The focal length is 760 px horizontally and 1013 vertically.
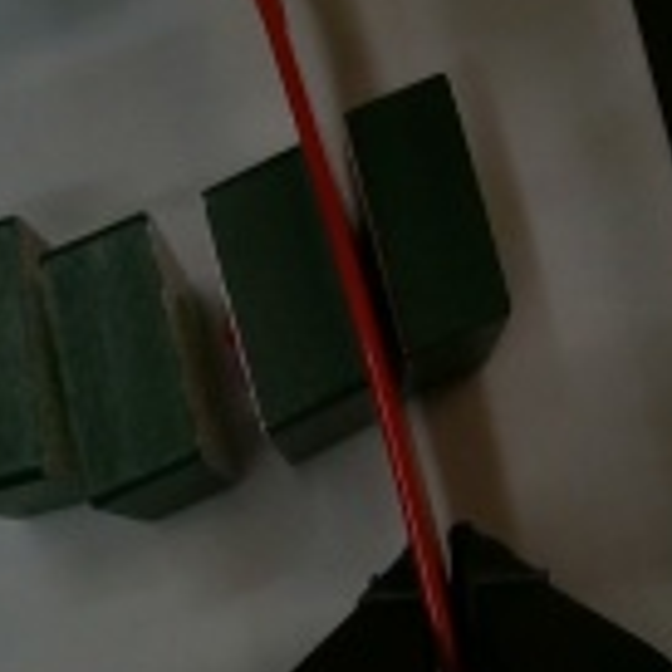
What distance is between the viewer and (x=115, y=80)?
198 millimetres

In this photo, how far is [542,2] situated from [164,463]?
0.414ft

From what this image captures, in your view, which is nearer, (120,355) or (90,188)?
(120,355)

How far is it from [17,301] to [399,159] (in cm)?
7.6

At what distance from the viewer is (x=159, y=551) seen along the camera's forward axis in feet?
0.581

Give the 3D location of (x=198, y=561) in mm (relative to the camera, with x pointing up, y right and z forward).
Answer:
(-39, -32, 176)

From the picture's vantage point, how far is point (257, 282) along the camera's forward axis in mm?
141

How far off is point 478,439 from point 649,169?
67 millimetres

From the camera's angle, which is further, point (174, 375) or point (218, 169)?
point (218, 169)

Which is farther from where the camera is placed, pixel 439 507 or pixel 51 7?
pixel 51 7

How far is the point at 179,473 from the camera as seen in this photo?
0.147m

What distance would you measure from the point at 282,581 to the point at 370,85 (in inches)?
3.64

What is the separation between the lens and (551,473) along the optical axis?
17.1 cm

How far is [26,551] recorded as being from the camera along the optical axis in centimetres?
18.0

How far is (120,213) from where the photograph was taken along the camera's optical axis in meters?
0.193

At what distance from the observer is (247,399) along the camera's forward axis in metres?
0.182

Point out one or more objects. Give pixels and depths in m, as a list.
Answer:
- sushi roll (134,360): 0.149 m

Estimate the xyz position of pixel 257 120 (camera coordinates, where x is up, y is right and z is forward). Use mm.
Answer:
(39, -19, 193)
